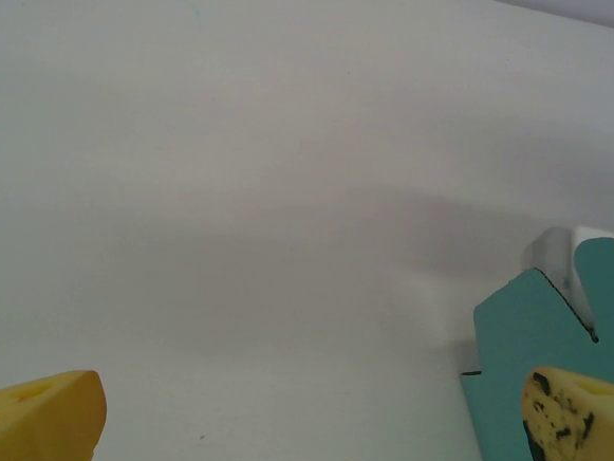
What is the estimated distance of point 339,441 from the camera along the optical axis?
0.808 ft

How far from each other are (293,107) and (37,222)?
216 millimetres

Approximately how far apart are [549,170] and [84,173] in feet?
1.326

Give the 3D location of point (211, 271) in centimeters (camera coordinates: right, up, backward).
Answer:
(-6.4, -2.8, -28.0)

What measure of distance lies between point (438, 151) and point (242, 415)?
0.274 metres

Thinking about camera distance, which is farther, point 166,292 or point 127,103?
point 127,103

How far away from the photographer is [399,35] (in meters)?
0.445

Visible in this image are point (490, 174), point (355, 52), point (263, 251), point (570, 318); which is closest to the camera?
point (570, 318)

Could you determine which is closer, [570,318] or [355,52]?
[570,318]

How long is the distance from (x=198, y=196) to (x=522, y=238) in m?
0.268

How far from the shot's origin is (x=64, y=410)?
7.9cm

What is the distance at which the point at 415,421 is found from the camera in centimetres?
26.1

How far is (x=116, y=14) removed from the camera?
0.373m

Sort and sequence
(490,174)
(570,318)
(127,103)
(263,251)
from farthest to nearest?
(490,174), (127,103), (263,251), (570,318)

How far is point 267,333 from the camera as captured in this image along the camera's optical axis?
26.8cm

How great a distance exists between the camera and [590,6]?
51.9cm

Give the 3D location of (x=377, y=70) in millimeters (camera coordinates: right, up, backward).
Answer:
(70, 158, -411)

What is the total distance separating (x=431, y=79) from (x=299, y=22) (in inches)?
5.74

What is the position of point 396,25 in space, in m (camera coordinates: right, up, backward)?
(0.098, 0.223, -0.452)

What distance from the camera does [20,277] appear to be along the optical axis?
0.828ft

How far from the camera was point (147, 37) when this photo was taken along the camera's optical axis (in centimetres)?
36.7

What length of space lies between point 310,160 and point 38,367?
0.764 feet

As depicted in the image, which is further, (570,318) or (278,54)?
(278,54)
